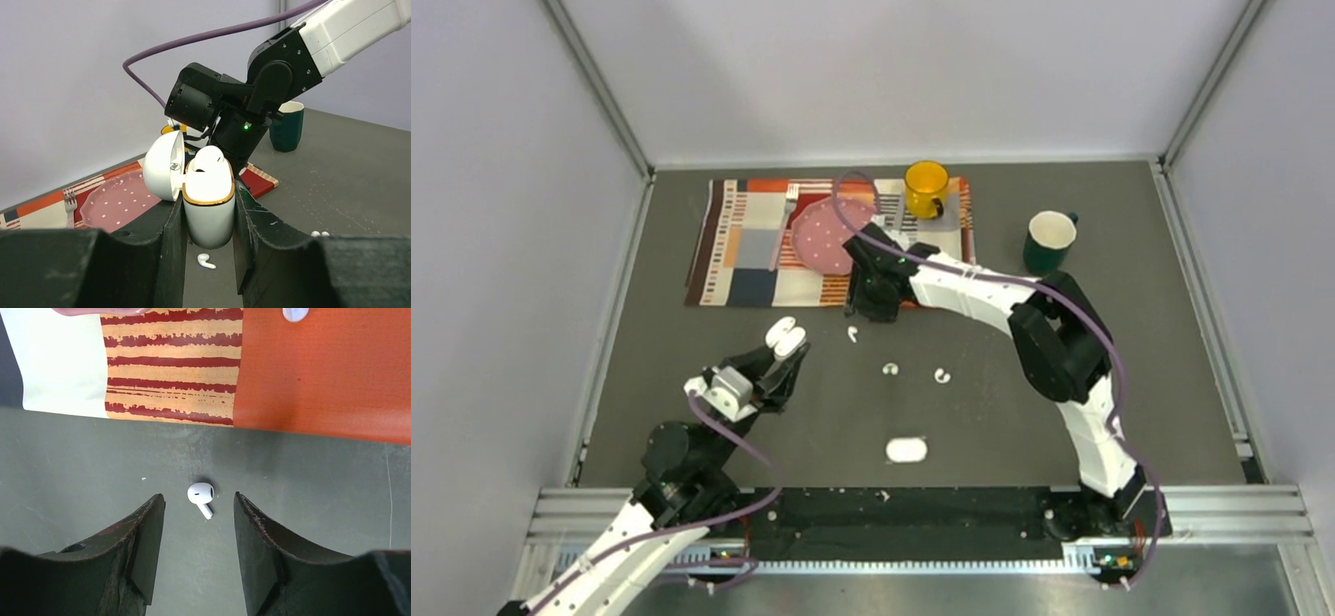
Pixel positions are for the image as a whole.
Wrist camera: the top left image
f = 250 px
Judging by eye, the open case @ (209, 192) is 4.0 inches from the camera.
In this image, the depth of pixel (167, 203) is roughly 4.2 inches.
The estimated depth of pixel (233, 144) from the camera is 11.4 inches.
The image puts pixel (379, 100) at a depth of 29.2 inches.
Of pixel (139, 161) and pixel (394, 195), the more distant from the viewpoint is pixel (139, 161).
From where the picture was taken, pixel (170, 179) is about 4.1 inches away.
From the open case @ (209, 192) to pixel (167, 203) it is 0.7 inches.
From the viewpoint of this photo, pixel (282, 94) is 9.8 inches away.
